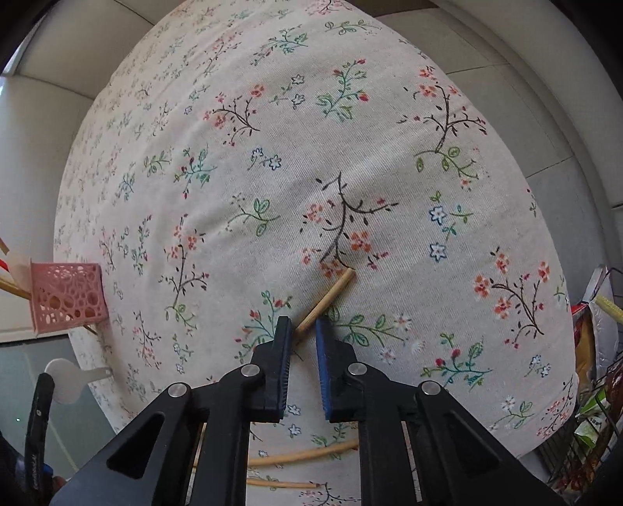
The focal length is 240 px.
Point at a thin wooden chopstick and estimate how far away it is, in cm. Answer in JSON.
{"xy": [349, 273], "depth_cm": 12.0}
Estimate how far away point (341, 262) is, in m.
0.122
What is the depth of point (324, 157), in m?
0.122
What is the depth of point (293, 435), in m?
0.133
